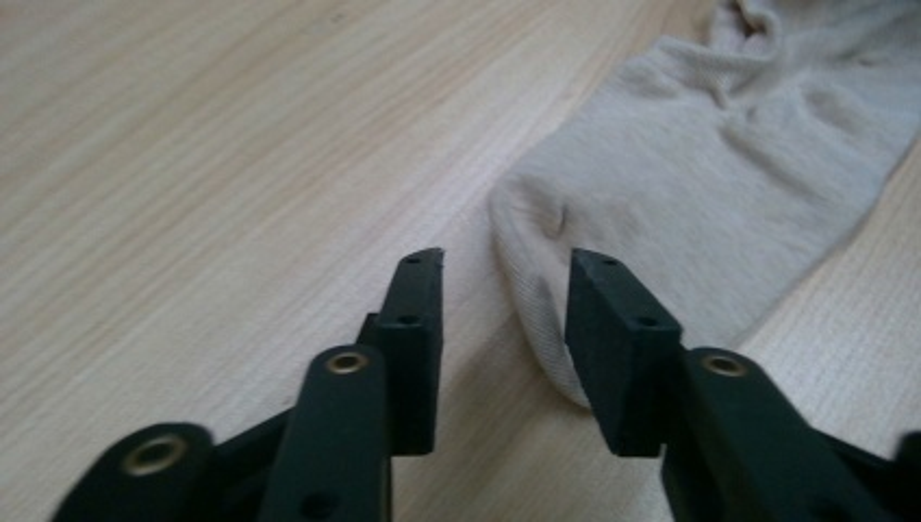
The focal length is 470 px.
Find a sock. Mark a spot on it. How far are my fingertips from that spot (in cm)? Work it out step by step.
Where the fingertips would meet: pixel (500, 292), depth ≈ 11.4 cm
Sock: pixel (709, 177), depth ≈ 13.5 cm
Forward = object depth - fingertip depth = 13.5 - 11.4 = 2.1 cm
Right of the fingertips ≈ 6.2 cm
Down from the fingertips ≈ -3.2 cm
Total distance = √(forward² + right² + down²) = √(2.1² + 6.2² + (-3.2)²) = 7.3 cm
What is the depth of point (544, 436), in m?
0.12
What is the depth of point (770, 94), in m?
0.15
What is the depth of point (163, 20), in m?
0.19
